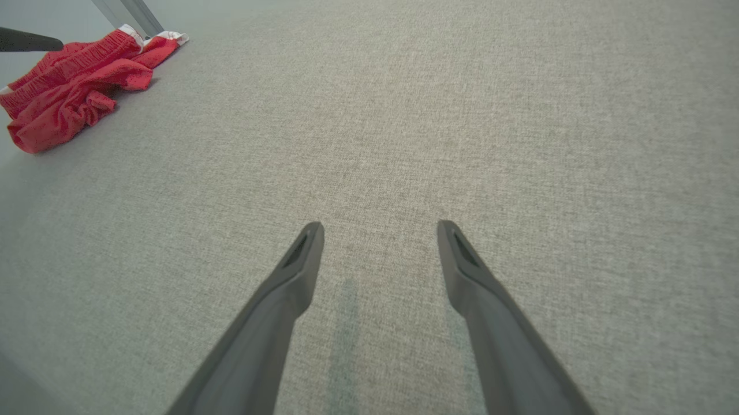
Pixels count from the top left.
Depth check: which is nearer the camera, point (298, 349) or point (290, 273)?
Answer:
Point (290, 273).
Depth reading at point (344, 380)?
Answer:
12 centimeters.
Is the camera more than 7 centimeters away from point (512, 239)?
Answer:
Yes.
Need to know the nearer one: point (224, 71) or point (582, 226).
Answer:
Point (582, 226).
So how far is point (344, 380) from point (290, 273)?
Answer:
7 centimeters.
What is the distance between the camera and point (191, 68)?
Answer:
31 centimeters.
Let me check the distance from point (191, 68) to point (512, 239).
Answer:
35 centimeters.
